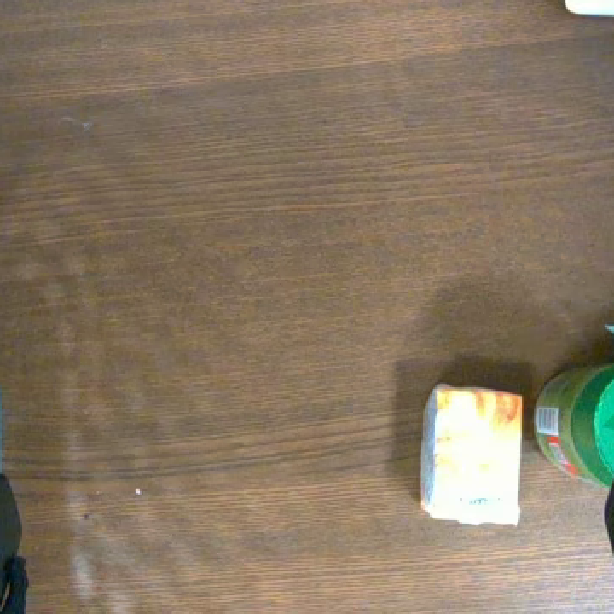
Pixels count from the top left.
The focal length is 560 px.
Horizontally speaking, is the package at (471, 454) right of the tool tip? Yes.
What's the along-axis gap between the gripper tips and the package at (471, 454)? Around 17.7cm to go.
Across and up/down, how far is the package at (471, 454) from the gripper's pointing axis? It's 9.8cm to the right and 14.2cm down in the gripper's frame.
